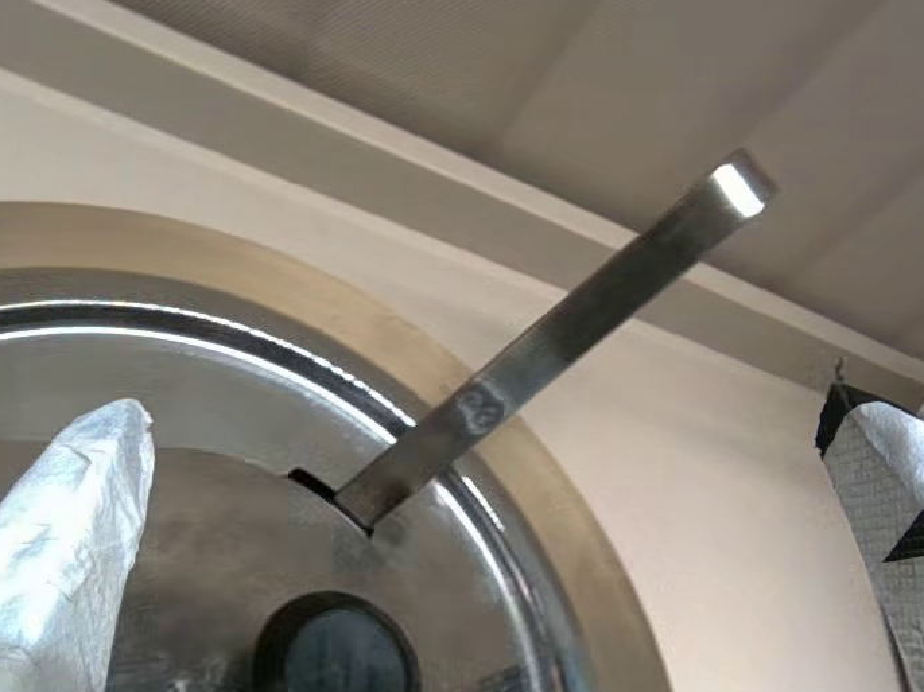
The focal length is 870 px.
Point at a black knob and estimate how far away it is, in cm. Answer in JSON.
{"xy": [337, 680], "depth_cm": 20.7}
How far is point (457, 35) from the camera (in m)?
0.294
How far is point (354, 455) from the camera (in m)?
0.264
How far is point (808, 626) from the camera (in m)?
0.326
